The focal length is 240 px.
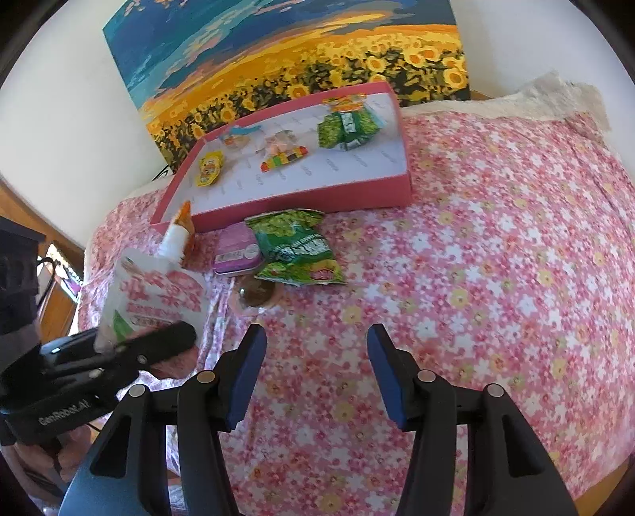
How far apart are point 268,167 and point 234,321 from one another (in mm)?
154

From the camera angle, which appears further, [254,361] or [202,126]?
[202,126]

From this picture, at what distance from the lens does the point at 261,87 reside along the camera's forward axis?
0.825 ft

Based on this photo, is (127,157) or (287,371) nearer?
(287,371)

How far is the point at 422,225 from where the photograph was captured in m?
0.161

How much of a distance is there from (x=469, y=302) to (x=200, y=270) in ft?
0.738

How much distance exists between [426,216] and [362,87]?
0.183 meters

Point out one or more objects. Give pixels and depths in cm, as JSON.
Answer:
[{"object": "small round jelly cup", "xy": [258, 296], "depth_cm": 17.4}, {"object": "purple tin", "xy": [237, 249], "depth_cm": 18.3}, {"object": "tray", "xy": [301, 198], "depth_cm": 17.1}, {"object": "green bag", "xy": [298, 246], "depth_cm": 15.8}, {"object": "sunflower painting", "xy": [301, 59], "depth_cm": 21.7}]

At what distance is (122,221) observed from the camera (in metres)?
0.332

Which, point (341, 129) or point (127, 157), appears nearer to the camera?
point (341, 129)

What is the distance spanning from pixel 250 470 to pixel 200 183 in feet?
0.964

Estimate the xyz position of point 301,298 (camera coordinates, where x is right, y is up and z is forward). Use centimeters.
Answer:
(-1.2, -2.2, 16.8)

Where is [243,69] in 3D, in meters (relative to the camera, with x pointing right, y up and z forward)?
(-0.097, 0.256, 0.231)

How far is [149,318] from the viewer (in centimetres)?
11.5

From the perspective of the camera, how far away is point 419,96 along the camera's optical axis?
0.747 feet

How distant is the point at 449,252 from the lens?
0.145 metres

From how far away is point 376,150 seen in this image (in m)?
0.203

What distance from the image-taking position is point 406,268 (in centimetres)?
15.2
